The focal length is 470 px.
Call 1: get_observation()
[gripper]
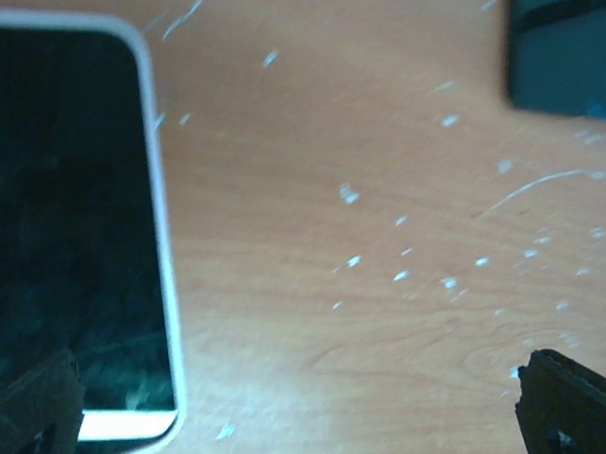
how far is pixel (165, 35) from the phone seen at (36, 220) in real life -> 8.1cm
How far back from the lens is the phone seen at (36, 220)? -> 14.7cm
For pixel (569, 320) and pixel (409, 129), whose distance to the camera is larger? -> pixel (569, 320)
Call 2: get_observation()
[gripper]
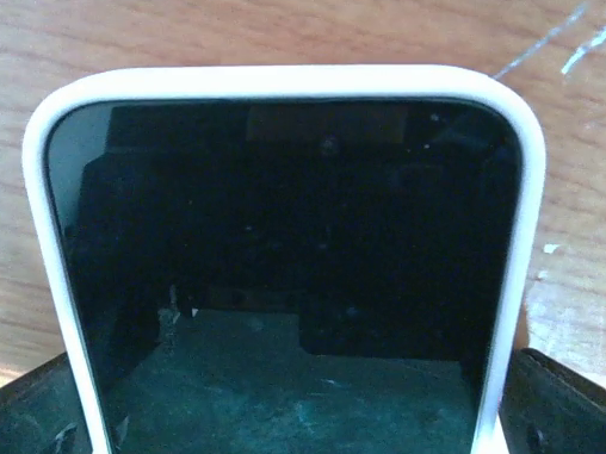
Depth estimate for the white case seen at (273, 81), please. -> 6.2cm
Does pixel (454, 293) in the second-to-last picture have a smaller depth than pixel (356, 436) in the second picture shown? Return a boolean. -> false
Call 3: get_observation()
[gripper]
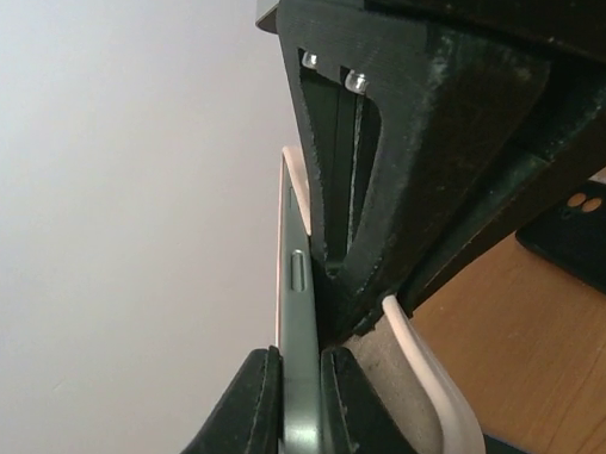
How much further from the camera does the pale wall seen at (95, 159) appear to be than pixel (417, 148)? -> 46.2cm
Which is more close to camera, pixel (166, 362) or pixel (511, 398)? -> pixel (511, 398)
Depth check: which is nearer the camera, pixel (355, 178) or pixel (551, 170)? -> pixel (551, 170)
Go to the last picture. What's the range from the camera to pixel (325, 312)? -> 11.4cm
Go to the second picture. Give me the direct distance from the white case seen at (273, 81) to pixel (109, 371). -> 5.8cm
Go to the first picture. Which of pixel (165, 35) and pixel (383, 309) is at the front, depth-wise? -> pixel (165, 35)
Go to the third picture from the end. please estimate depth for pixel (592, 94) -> 28.9cm
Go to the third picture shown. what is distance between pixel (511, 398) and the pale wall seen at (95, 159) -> 47.6cm
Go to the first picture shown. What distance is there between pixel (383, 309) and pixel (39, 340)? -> 14.8cm
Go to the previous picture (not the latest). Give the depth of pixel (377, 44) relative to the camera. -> 7.1cm
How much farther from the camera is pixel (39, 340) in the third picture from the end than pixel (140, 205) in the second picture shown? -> 8.0cm
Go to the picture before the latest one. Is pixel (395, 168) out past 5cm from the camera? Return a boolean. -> true
